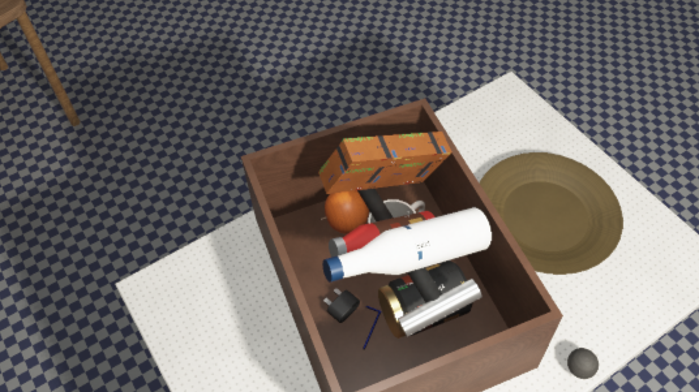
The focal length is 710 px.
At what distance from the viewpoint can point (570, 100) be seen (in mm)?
2152

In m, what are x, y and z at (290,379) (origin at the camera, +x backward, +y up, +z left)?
(-1.022, -0.261, 0.084)

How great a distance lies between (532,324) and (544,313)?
4.1 cm

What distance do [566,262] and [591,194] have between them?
14.6cm

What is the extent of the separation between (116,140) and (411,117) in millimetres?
1278

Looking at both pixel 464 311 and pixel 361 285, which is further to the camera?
pixel 361 285

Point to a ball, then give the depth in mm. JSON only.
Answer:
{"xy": [583, 364], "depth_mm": 980}

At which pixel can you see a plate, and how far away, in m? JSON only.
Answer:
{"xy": [556, 211], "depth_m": 1.167}

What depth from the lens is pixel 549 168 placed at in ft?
3.965

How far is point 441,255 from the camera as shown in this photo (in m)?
0.939

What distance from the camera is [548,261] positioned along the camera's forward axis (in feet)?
3.628

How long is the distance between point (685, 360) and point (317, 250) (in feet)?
3.422

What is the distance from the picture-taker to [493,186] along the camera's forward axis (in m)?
1.188

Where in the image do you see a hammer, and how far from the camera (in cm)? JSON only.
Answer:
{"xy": [424, 283], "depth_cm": 93.8}

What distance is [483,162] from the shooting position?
1236 millimetres

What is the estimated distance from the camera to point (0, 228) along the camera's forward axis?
193.9 cm

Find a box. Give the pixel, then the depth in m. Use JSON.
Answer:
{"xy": [384, 162], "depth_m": 0.976}

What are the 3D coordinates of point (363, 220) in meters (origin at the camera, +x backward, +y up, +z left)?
(-1.114, -0.039, -0.022)

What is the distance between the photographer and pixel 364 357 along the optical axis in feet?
3.392
